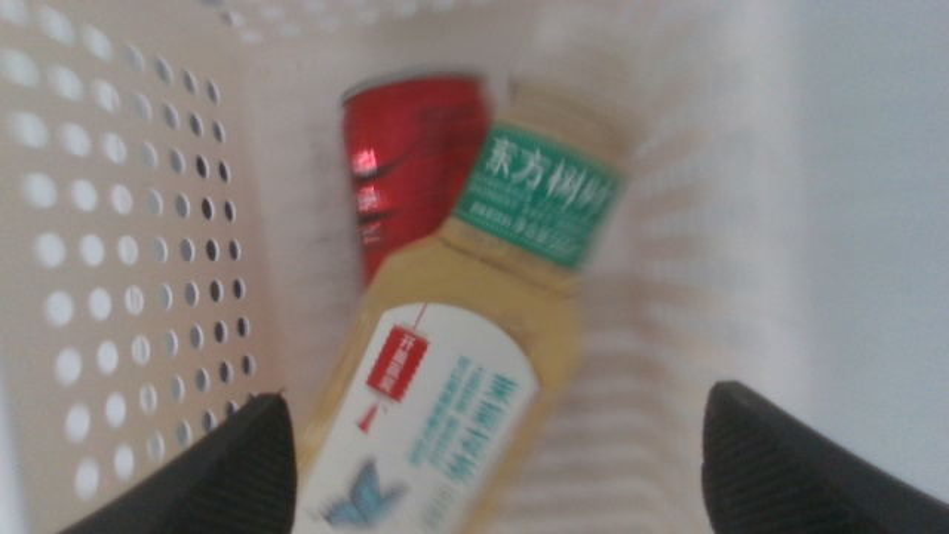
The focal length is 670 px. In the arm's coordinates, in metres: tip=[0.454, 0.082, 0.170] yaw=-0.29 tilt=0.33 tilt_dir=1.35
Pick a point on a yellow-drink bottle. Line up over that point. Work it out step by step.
Yellow-drink bottle: at (461, 370)
Where the gripper would land: (497, 370)
Gap right in the picture ≈ -0.010 m
Gap up in the picture ≈ 0.001 m
Picture right, in the arm's axes = (cos(yaw), sin(yaw)) = (cos(-0.29), sin(-0.29)) = (0.958, -0.286)
Picture up, in the arm's axes = (-sin(yaw), cos(yaw)) = (0.286, 0.958)
Move = gap right × picture right + gap up × picture up = -0.010 × (0.958, -0.286) + 0.001 × (0.286, 0.958) = (-0.009, 0.004) m
Goal = tip + move = (0.454, 0.082) + (-0.009, 0.004) = (0.445, 0.086) m
Length of the move = √((-0.009)² + 0.004²) = 0.010 m
Lined up before moving (within 0.02 m)? 0.010 < 0.02, so yes
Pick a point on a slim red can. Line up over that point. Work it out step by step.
Slim red can: at (401, 163)
Where the gripper would land: (497, 370)
Gap right in the picture ≈ -0.032 m
Gap up in the picture ≈ 0.066 m
Picture right, in the arm's axes = (cos(yaw), sin(yaw)) = (cos(-0.29), sin(-0.29)) = (0.958, -0.286)
Picture up, in the arm's axes = (-sin(yaw), cos(yaw)) = (0.286, 0.958)
Move = gap right × picture right + gap up × picture up = -0.032 × (0.958, -0.286) + 0.066 × (0.286, 0.958) = (-0.012, 0.072) m
Goal = tip + move = (0.454, 0.082) + (-0.012, 0.072) = (0.442, 0.154) m
Length of the move = √((-0.012)² + 0.072²) = 0.073 m
Lined up before moving (within 0.02 m)? 0.073 ≥ 0.02, so no
